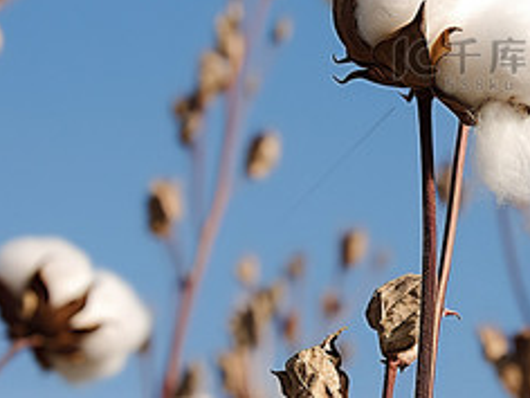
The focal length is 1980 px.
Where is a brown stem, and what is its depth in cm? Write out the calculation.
Pixel: (450, 223)
Edges: (436, 338), (463, 124)
Apparent span = √((463 − 436)² + (338 − 124)²) = 216 px
Physical span ≈ 5.4 cm
Depth = focal length × physical span ÷ apparent span = 1980 × 5.4 ÷ 216 = 49.5 cm
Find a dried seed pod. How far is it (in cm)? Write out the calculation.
Pixel: (396, 318)
Edges: (398, 277), (400, 367)
Apparent span = √((400 − 398)² + (367 − 277)²) = 90 px
Physical span ≈ 2.4 cm
Depth = focal length × physical span ÷ apparent span = 1980 × 2.4 ÷ 90 = 52.8 cm
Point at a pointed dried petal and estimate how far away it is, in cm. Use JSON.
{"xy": [351, 10], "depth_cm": 51.6}
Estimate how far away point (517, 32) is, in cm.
49.8
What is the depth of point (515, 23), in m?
0.499
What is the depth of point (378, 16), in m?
0.509
